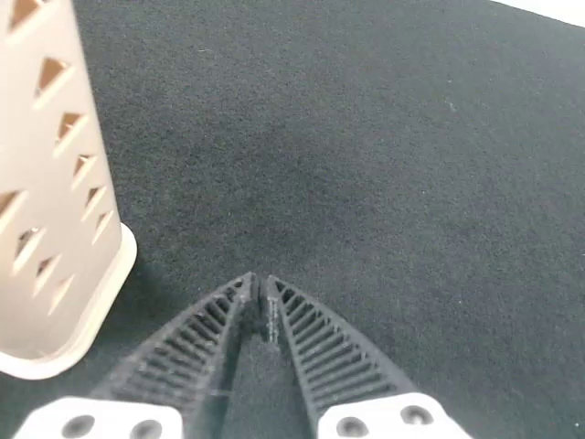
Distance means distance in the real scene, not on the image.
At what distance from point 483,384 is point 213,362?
0.165 metres

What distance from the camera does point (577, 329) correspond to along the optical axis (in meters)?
0.232

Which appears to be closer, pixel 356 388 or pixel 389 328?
pixel 356 388

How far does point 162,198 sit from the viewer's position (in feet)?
0.714

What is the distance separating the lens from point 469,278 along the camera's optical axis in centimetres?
23.4

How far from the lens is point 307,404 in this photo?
0.278 feet

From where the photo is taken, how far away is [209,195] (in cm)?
22.4

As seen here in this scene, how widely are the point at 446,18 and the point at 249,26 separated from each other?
18.6cm

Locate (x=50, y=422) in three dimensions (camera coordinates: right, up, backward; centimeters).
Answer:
(-4.2, -3.7, -7.3)

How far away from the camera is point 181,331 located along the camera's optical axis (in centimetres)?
10.4

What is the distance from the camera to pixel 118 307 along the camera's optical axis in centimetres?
18.7

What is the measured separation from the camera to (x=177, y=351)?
97 mm

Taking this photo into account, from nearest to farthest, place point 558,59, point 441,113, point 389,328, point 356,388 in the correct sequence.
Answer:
point 356,388 < point 389,328 < point 441,113 < point 558,59

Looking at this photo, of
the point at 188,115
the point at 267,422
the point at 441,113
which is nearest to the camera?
the point at 267,422

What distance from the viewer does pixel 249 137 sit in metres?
0.251

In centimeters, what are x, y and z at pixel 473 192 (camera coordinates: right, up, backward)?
(12.1, 1.3, -27.1)

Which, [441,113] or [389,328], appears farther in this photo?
[441,113]

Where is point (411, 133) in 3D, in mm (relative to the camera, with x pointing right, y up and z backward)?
(86, 55, -287)

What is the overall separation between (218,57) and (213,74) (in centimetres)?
1.8

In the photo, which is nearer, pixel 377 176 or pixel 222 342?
pixel 222 342

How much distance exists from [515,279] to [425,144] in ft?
0.335

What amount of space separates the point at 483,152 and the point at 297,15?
6.85 inches

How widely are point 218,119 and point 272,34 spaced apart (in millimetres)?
97
